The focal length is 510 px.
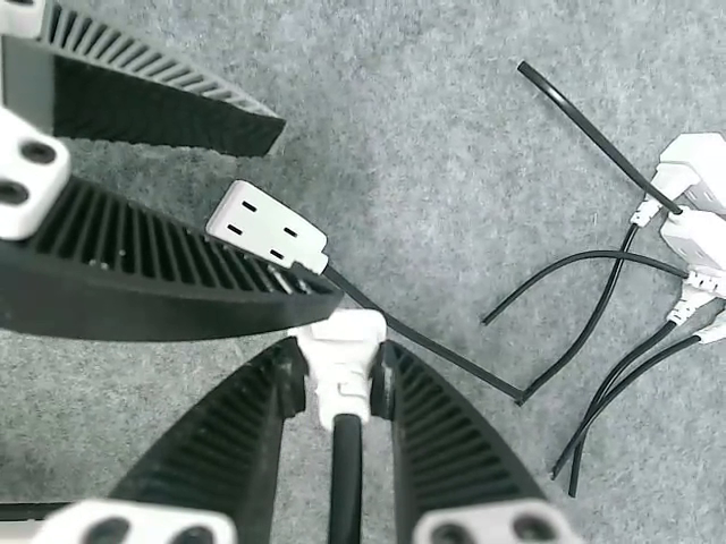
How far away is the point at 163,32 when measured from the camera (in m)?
0.231

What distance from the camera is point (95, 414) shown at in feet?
0.795

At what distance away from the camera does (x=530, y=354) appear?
0.997 feet

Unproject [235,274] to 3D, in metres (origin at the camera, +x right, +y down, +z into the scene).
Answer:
(-0.028, 0.000, 0.104)

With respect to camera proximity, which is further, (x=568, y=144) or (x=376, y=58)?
(x=568, y=144)

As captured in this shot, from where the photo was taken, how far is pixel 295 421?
0.270 meters

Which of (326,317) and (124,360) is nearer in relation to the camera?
(326,317)

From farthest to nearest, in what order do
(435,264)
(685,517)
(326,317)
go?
1. (685,517)
2. (435,264)
3. (326,317)

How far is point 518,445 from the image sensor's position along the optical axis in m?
0.309

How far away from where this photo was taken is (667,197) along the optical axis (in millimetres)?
295

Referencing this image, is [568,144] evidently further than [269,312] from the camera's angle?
Yes

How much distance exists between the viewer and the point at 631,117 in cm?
30.2

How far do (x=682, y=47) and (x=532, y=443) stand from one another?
0.255 meters

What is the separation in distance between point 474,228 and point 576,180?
0.069m

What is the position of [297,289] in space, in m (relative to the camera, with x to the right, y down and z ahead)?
(-0.016, 0.004, 0.109)

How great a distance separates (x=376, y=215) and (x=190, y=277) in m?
0.177

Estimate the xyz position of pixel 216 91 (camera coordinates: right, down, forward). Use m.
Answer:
(-0.041, -0.047, 0.131)

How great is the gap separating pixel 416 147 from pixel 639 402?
0.721 ft

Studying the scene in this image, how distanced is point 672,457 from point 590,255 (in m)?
0.160

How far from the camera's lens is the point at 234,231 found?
9.08 inches

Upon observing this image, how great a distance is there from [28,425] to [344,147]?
19.7 centimetres

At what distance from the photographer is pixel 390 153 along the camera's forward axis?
0.868 ft

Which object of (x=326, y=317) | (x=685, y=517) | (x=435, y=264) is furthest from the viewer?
(x=685, y=517)
